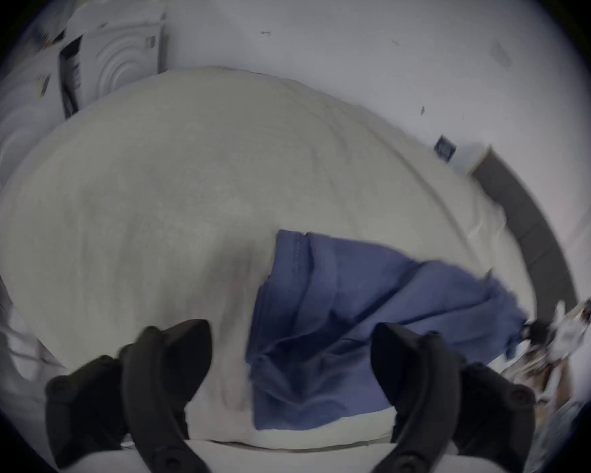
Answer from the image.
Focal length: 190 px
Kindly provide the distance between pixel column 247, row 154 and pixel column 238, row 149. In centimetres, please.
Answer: about 1.7 centimetres
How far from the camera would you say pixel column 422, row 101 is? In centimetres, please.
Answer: about 77.0 centimetres
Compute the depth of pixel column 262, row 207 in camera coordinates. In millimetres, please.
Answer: about 192 millimetres
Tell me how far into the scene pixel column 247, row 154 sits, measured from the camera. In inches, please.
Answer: about 9.4 inches
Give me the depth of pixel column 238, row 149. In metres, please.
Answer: about 0.240 metres
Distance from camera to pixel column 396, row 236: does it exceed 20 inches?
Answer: no
